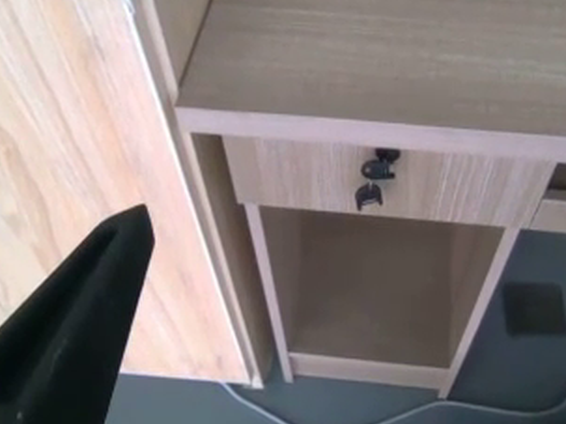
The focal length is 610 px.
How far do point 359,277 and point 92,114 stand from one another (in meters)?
0.633

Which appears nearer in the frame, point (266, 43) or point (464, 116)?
point (464, 116)

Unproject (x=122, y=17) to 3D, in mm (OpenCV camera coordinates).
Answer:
(-110, -133, 439)

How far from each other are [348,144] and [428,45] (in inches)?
4.39

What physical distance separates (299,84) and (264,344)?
56.8cm

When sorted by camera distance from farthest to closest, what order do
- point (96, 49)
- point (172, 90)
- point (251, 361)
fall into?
1. point (251, 361)
2. point (172, 90)
3. point (96, 49)

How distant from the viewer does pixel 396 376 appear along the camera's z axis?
40.01 inches

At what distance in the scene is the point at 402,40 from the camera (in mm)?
536

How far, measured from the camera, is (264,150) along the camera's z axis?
550mm

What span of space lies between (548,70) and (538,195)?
111 millimetres

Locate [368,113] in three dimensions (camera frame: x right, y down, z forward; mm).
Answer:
(68, -77, 486)

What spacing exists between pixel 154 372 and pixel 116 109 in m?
0.608

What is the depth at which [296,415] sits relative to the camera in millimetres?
1045

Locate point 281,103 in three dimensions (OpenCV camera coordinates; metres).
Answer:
(-0.001, -0.085, 0.497)

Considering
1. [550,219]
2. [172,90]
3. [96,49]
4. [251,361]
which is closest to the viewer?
[96,49]

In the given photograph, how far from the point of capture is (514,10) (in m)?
0.553

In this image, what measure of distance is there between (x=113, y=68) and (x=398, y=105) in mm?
221

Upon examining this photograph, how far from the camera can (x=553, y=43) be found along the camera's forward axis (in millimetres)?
524

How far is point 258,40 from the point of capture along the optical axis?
544mm

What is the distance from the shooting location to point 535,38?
0.530 m

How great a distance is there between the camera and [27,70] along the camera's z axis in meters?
0.496

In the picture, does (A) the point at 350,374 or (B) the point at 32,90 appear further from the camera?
(A) the point at 350,374

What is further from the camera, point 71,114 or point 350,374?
point 350,374
